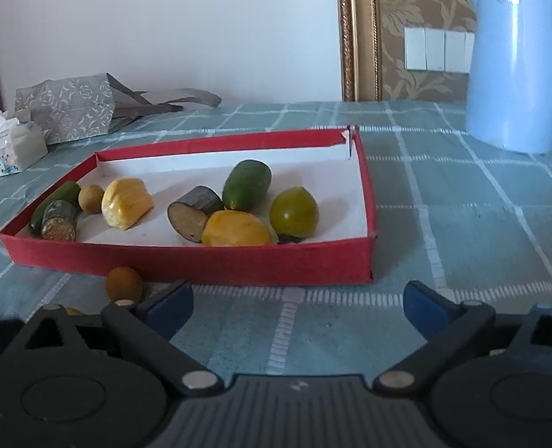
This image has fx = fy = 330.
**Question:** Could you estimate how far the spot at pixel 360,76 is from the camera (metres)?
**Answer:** roughly 0.626 metres

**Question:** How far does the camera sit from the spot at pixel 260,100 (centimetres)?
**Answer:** roughly 79.1 centimetres

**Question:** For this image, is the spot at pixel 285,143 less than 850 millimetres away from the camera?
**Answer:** yes

